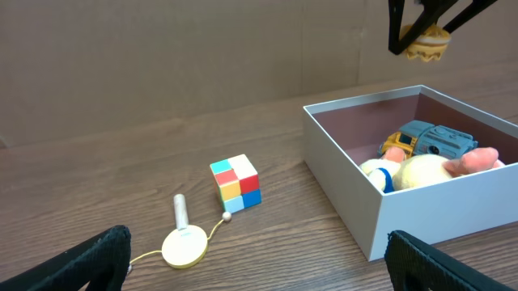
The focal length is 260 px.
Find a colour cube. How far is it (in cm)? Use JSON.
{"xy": [236, 179], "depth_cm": 31.5}
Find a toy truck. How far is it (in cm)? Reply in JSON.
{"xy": [422, 137], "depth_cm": 32.3}
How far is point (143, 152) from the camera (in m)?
0.486
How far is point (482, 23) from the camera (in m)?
0.638
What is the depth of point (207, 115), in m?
0.597
